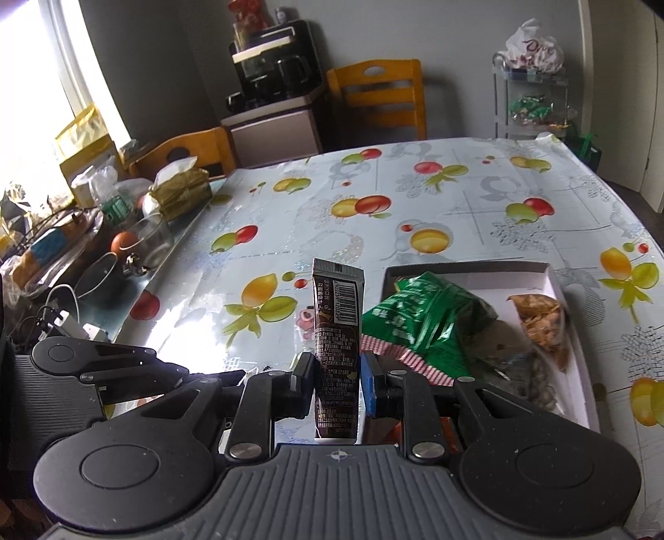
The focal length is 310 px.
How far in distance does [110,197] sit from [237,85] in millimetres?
1091

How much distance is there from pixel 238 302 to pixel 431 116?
4.531 ft

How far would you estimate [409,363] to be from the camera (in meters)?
0.23

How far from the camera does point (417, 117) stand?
1227mm

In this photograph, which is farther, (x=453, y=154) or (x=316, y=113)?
(x=316, y=113)

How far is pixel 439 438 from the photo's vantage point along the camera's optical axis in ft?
0.19

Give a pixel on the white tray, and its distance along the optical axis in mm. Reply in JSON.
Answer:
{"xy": [556, 287], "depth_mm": 268}

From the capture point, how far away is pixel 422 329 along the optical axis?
0.23m

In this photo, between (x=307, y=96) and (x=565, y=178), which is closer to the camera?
(x=565, y=178)

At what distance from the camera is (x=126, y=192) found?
67.1 cm

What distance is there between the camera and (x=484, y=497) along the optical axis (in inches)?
1.58

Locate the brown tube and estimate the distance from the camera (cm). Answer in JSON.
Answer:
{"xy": [337, 316], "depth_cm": 13.1}

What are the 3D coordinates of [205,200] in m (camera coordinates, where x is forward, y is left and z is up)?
(0.684, 0.323, 0.206)

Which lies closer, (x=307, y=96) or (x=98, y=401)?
(x=98, y=401)

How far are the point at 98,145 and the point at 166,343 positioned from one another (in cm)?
78.4

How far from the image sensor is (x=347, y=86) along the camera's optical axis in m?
1.21

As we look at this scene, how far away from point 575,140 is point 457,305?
1538 mm

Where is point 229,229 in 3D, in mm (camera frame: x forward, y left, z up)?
(562, 209, 105)

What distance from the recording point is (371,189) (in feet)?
1.77
